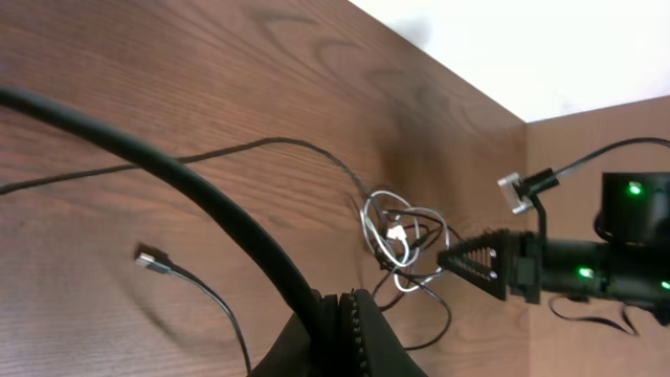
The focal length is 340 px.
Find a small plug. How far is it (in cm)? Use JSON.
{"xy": [152, 258], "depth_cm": 31.7}
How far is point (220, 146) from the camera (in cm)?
37.2
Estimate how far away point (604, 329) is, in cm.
80.8
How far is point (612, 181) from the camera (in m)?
0.312
